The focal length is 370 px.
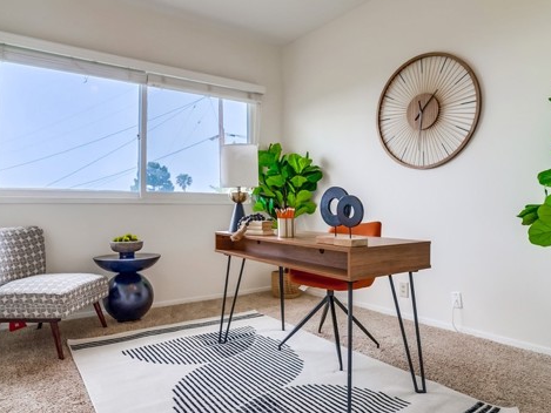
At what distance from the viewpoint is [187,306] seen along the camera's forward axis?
11.2ft

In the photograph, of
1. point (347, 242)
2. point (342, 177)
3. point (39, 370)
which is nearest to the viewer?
point (347, 242)

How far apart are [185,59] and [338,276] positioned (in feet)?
9.57

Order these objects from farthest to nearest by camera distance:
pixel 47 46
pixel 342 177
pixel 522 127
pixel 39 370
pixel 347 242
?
pixel 342 177 → pixel 47 46 → pixel 522 127 → pixel 39 370 → pixel 347 242

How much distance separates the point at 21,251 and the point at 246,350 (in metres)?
1.75

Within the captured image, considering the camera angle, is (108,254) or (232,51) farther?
(232,51)

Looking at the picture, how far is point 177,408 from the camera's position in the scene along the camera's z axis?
1.65 m

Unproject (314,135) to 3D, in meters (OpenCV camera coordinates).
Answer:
(0.40, -0.74, 3.91)

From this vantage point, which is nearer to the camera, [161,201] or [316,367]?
[316,367]

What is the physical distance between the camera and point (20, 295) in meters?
2.19

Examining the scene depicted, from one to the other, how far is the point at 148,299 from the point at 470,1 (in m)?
3.24

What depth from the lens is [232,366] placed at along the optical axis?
2092mm

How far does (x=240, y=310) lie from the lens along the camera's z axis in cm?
330

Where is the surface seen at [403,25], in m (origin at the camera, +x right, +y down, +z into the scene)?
(1.04, -1.48, 3.09)

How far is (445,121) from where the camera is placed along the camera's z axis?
9.21 feet

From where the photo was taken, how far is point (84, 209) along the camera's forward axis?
309 cm

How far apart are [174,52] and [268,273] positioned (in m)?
2.46

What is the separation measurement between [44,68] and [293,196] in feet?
7.87

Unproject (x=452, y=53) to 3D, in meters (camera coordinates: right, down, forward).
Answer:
(1.30, -1.12, 2.78)

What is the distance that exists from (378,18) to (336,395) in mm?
3025

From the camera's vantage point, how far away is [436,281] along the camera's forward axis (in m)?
2.86

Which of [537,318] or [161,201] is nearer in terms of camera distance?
[537,318]

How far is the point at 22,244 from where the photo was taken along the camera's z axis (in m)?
2.63
